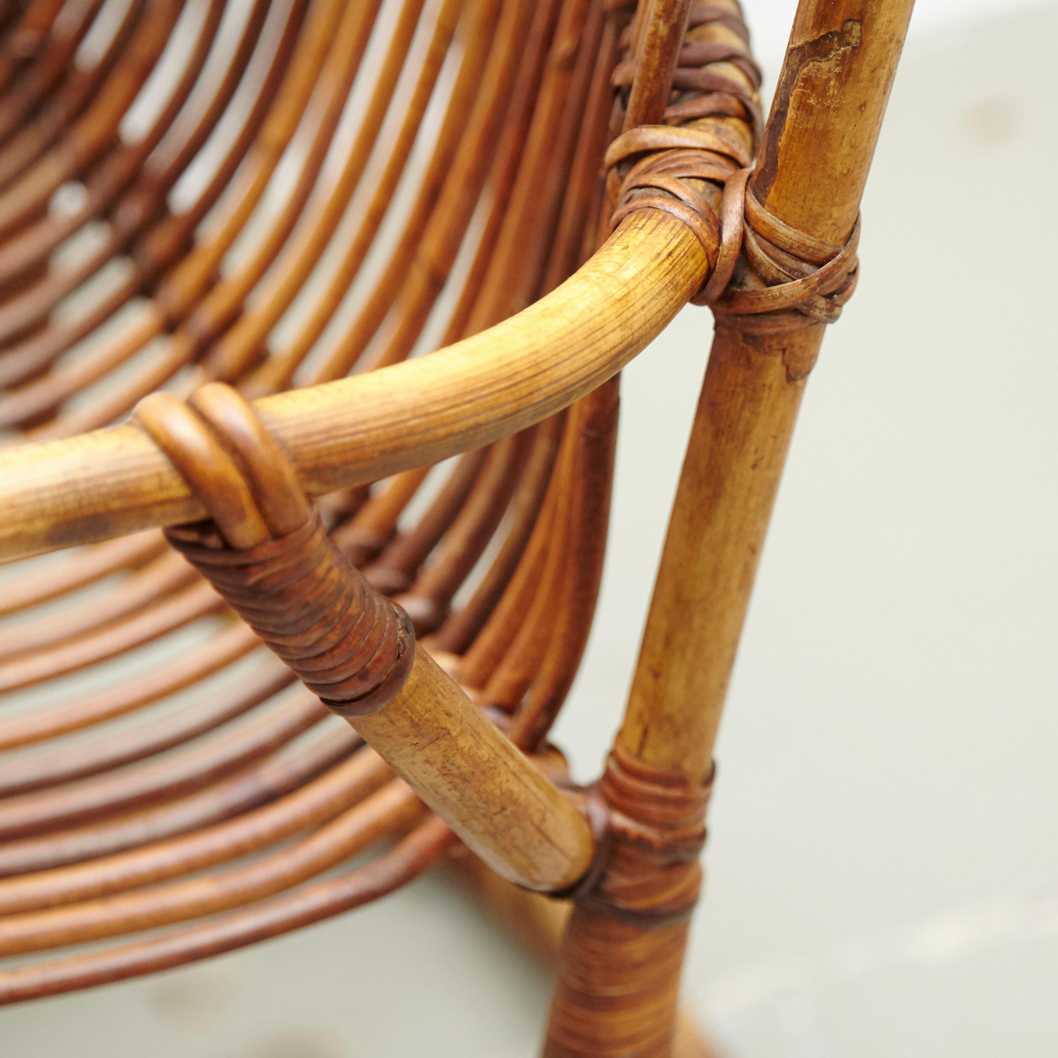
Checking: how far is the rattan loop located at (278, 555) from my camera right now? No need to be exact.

Looks like 0.47 m.

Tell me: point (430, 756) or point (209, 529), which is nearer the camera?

Point (209, 529), it seems.

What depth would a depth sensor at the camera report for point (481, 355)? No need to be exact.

Looks like 0.49 m.

